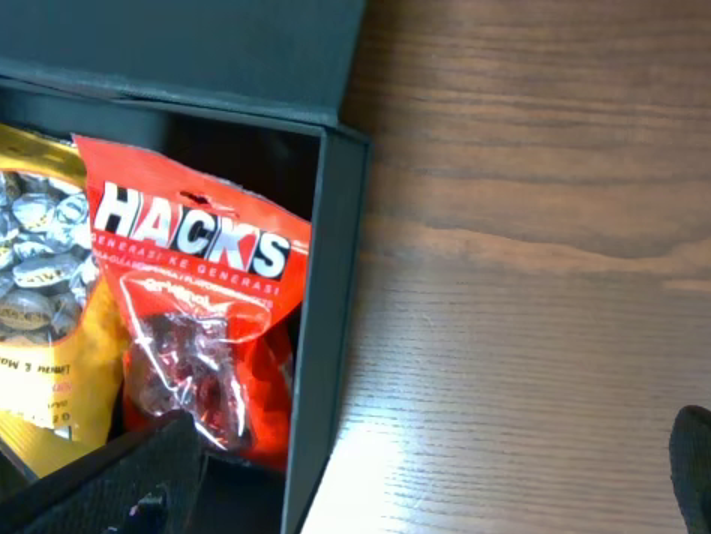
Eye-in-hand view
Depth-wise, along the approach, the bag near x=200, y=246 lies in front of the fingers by 0.12 metres.
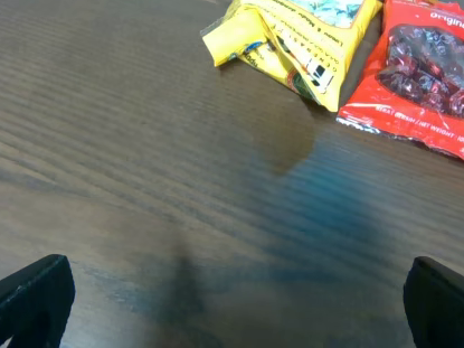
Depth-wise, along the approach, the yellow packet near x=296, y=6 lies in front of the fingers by 0.18 metres.
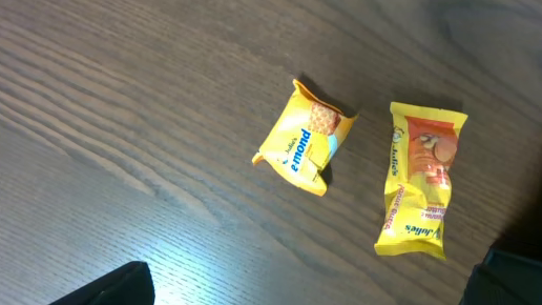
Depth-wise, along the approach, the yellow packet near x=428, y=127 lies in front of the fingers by 0.18 metres.
